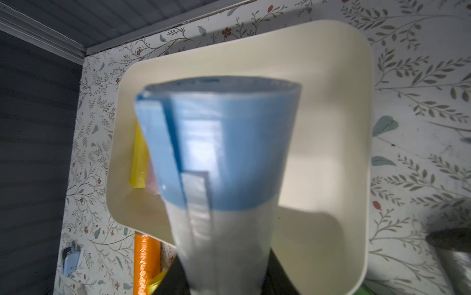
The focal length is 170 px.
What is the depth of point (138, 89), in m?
0.305
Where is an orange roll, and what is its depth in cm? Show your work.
Pixel: (146, 245)
Opposite edges: (134, 263), (159, 264)
Size in the image = sqrt((159 - 134)^2 + (264 - 263)^2) = 25 px
Physical size: about 4.3 cm
Depth = focal length * physical size / size in the image = 170 * 4.3 / 25 = 29.2 cm
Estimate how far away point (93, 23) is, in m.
0.432
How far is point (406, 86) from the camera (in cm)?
19.3
